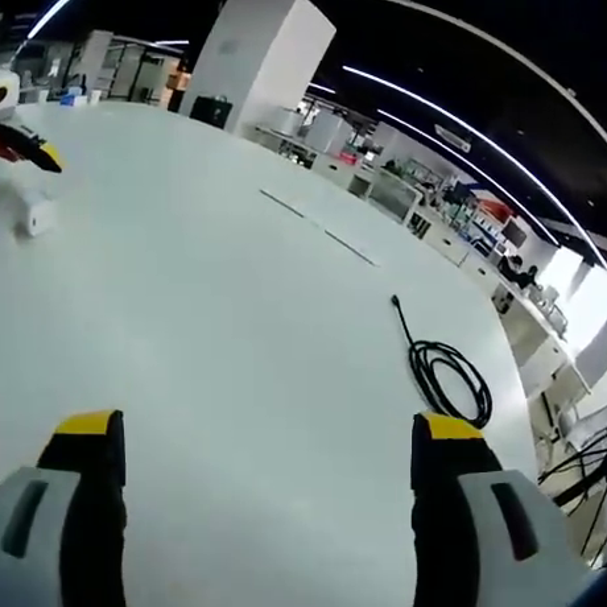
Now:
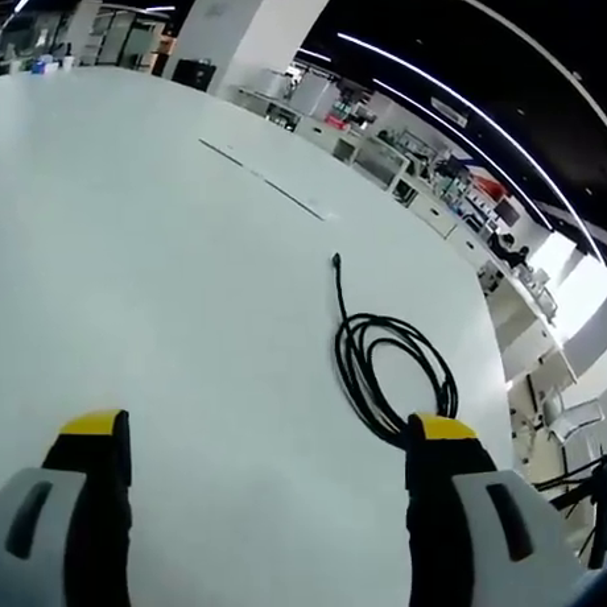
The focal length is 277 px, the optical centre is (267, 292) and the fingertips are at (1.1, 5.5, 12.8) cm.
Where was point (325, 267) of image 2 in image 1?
[386, 306]
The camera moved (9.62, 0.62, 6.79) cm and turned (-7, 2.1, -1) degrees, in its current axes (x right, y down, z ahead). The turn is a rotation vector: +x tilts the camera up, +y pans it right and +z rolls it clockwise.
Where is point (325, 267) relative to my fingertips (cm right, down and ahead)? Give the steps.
Match in image 1: (386, 306)
Lens distortion: too large to triangulate
Depth by eye ~ 32.2 cm
Right of the camera = (x - centre x) * depth / focal length = (325 - 267) * 32.2 / 277 = 6.7 cm
Down from the camera = (y - centre y) * depth / focal length = (267 - 292) * 32.2 / 277 = -2.9 cm
Offset = (right, down, depth) - fingertips = (6.7, -2.9, 32.2) - (1.1, 5.5, 12.8) = (5.6, -8.4, 19.4) cm
Between the fingers? no
